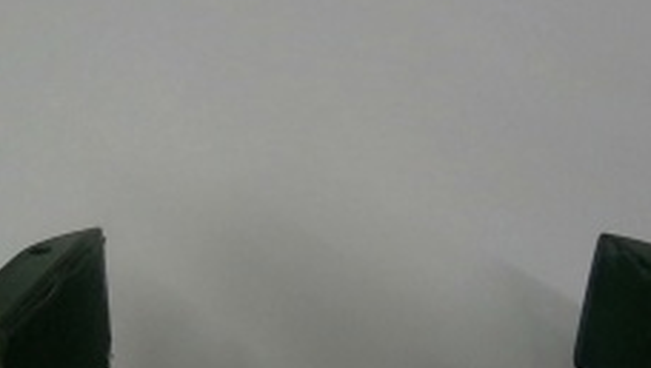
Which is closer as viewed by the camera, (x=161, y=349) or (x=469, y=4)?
(x=161, y=349)

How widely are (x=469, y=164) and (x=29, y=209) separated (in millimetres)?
117

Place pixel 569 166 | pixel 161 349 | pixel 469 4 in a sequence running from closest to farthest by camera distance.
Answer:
1. pixel 161 349
2. pixel 569 166
3. pixel 469 4

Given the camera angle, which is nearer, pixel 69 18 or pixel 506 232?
pixel 506 232

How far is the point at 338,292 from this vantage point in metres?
0.146

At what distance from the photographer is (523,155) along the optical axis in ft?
0.581

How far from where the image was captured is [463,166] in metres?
0.173

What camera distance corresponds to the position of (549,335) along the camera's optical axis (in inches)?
5.63

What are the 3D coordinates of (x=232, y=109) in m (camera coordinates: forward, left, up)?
(0.181, 0.027, 0.021)

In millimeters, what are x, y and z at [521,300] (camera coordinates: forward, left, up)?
(148, -46, -28)

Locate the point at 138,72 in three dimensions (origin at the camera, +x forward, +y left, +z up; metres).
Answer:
(0.188, 0.057, 0.034)

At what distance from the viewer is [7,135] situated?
0.169 m

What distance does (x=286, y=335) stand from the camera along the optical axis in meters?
0.138

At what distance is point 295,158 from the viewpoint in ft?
0.562

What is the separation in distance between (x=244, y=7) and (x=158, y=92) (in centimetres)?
4.8

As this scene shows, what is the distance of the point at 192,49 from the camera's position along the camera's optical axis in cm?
19.7

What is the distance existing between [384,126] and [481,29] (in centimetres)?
5.7

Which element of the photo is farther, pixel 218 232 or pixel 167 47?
pixel 167 47

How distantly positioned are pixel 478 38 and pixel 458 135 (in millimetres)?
45

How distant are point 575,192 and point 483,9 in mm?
79

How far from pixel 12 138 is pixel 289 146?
0.077 metres

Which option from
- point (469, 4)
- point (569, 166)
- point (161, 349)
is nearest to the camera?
point (161, 349)

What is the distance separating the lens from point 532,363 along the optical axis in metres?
0.138
